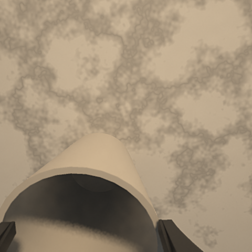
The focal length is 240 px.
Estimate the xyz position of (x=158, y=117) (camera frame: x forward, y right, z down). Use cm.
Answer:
(19.9, 2.6, -0.7)

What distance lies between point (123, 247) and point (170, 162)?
0.09m

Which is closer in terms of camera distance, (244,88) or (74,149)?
(74,149)

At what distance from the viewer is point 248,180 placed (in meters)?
0.21

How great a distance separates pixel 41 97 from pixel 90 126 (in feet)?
0.15

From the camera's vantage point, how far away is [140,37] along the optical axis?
7.27 inches

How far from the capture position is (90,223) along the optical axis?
0.569 feet

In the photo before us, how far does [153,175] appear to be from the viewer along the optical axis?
21.0 centimetres

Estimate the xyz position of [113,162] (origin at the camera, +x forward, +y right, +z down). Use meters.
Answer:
(0.121, -0.006, 0.018)

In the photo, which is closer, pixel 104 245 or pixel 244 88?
pixel 104 245

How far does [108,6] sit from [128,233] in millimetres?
158

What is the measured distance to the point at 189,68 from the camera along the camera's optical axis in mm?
190

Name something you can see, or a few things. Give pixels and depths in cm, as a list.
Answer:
- cup [83, 203]: 19.1 cm

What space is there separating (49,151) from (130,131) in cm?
7.0

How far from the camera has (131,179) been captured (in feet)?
0.37

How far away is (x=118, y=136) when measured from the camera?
0.663 feet

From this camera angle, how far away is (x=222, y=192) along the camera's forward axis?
0.21 metres
